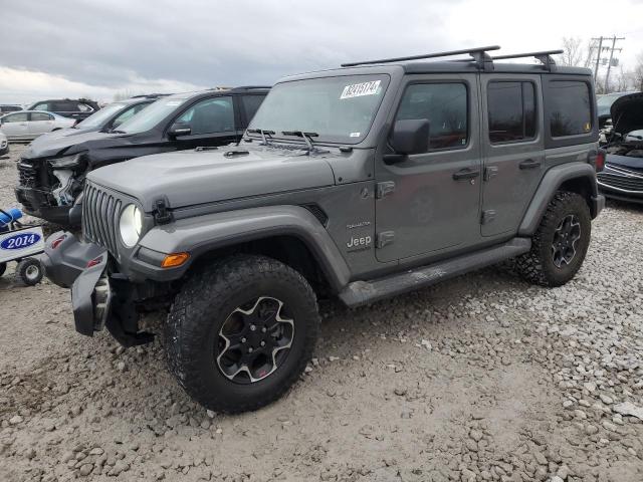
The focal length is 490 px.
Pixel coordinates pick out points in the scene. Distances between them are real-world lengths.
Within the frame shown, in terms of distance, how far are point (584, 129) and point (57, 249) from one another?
465 cm

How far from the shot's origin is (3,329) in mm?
3926

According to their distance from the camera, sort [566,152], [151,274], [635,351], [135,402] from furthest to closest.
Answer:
[566,152] > [635,351] > [135,402] > [151,274]

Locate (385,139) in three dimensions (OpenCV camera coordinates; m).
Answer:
(0.41, -0.66, 3.20)

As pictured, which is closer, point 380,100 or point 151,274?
point 151,274

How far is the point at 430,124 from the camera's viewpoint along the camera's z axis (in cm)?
343

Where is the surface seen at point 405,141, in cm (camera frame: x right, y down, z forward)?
(52, -62, 306)

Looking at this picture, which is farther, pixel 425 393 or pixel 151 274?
pixel 425 393

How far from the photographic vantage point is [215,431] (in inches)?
109

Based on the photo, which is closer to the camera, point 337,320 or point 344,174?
point 344,174

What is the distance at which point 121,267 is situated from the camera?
2803 millimetres

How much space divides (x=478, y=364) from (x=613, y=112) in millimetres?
7024

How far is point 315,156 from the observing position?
10.5 feet

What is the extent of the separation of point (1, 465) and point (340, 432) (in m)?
1.76

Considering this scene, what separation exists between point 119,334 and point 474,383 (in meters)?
2.22

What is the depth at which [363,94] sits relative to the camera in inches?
133

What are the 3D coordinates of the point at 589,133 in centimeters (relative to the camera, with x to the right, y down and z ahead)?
(260, -105, 480)

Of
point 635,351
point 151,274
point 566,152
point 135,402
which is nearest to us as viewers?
point 151,274

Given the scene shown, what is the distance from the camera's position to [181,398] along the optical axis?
3.06 m

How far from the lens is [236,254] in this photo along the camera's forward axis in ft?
9.33

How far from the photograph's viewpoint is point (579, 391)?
313 centimetres

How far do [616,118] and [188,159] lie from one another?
8.16 m

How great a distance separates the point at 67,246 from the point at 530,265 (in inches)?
151
